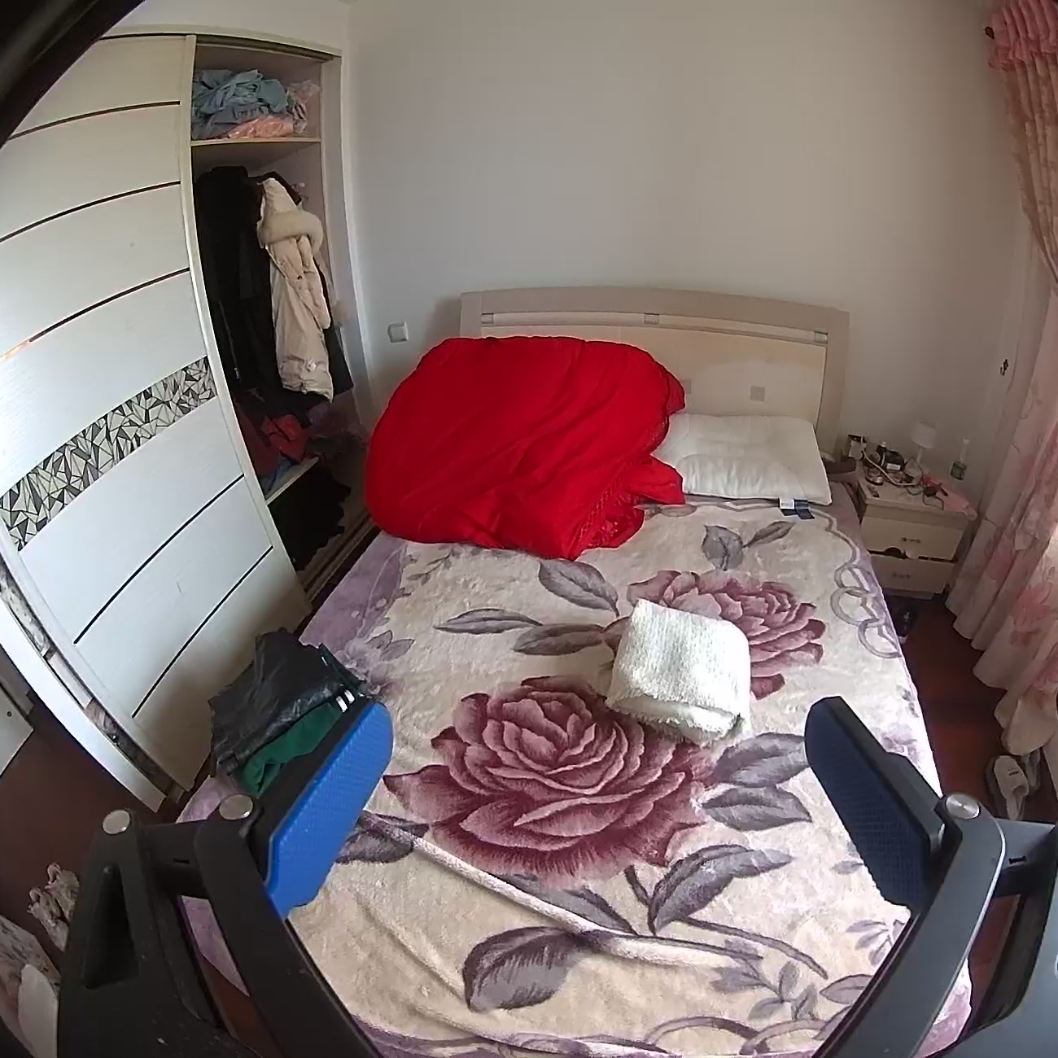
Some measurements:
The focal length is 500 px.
**How broad is the folded white fuzzy garment at (681, 679), in feet?**
0.7 ft

**Which is nearer in depth, the red quilt at (519, 443) or the nightstand at (913, 521)?**
the red quilt

**Work out which of the open wardrobe at (266, 326) and the floral bed at (510, 937) is closer to the camera.**
the floral bed

**I want to know how far the folded white fuzzy garment at (681, 679) is from the camera. Use feet.**
2.4 ft

